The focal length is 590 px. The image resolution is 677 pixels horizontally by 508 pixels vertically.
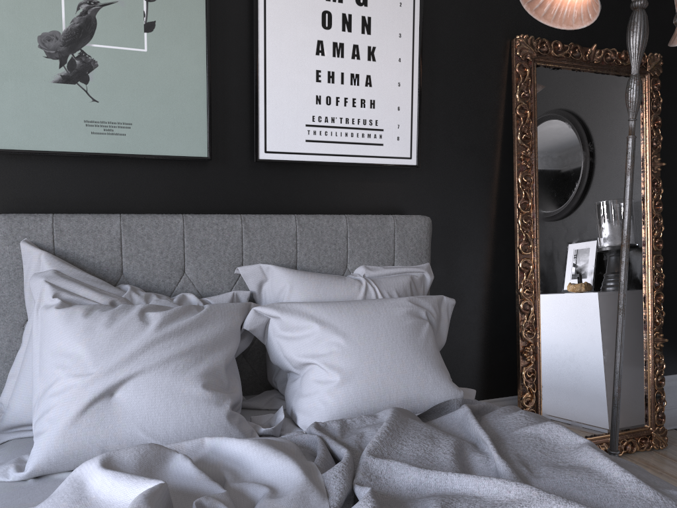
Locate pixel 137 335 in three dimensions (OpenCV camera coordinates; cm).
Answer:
(-61, 21, 179)

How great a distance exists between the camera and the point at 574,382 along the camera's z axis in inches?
121

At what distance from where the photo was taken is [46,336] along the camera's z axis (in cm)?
181

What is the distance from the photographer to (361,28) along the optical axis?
2.59 metres

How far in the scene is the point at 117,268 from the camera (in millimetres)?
2203

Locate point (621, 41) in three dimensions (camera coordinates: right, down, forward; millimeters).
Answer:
(1543, -1224, 3200)

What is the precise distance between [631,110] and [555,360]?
1293 millimetres

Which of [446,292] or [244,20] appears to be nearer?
[244,20]

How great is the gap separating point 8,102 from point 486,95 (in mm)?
2105

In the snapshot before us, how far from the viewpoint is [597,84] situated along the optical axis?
10.2 feet

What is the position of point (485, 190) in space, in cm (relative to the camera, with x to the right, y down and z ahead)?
(75, -38, 297)

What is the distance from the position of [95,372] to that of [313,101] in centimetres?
146

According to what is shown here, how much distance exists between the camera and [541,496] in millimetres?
1215

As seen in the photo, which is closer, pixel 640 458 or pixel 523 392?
pixel 523 392

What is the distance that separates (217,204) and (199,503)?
1558 mm

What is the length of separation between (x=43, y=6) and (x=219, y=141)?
0.78 metres

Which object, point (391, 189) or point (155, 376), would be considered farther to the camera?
point (391, 189)

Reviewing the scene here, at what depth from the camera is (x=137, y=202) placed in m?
2.37

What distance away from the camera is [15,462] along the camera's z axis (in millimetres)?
1642

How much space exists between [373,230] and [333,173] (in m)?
0.33

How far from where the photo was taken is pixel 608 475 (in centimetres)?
140

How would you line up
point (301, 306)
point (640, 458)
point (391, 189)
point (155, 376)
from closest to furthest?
point (155, 376) < point (301, 306) < point (391, 189) < point (640, 458)

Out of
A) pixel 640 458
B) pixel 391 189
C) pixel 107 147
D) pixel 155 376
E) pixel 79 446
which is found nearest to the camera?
pixel 79 446
